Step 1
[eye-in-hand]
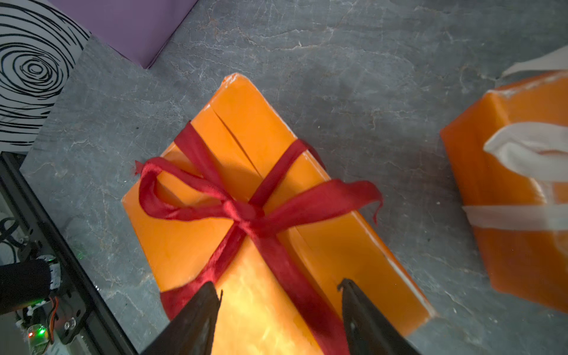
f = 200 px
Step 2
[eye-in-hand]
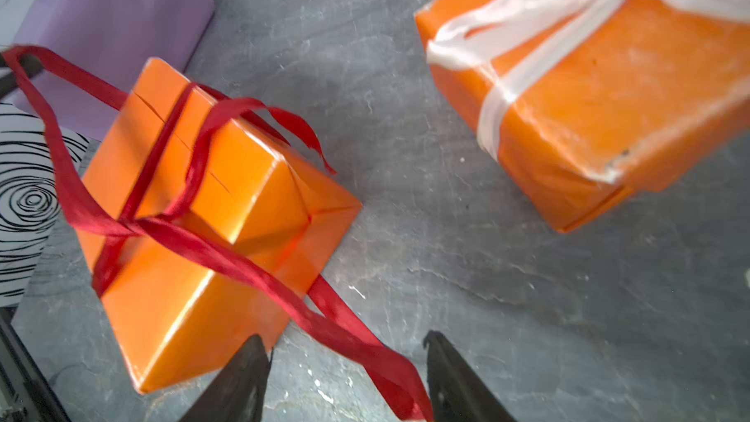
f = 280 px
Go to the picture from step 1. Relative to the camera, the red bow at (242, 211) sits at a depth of 11.7 centimeters.
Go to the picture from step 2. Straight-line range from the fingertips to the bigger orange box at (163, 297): 11.5 centimeters.
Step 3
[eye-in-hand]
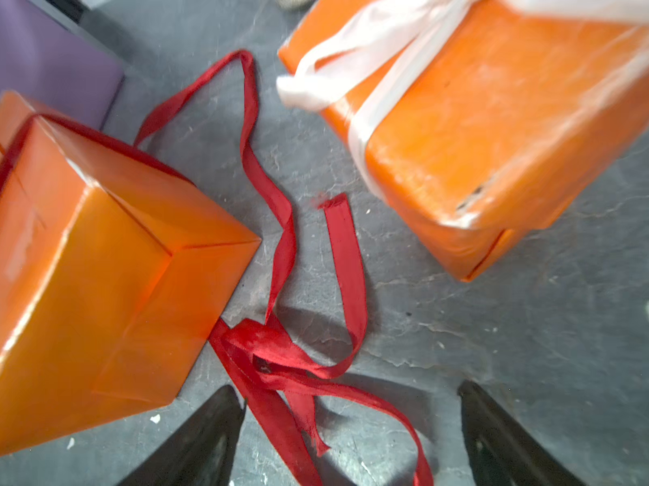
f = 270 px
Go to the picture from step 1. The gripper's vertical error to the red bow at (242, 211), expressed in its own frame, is 1.8 centimeters up.
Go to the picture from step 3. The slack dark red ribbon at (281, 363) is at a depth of 16.6 centimeters.
